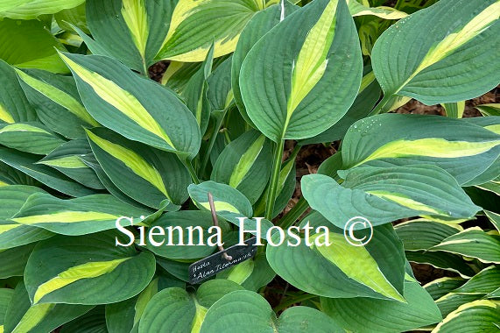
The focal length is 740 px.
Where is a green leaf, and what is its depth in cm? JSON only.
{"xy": [388, 194], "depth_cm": 69.5}
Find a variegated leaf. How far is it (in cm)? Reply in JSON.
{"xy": [134, 104], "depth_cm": 80.0}
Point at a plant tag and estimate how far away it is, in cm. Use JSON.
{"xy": [221, 261], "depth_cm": 77.1}
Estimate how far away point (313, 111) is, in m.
0.798
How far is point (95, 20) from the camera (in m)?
0.906
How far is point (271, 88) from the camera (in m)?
0.793
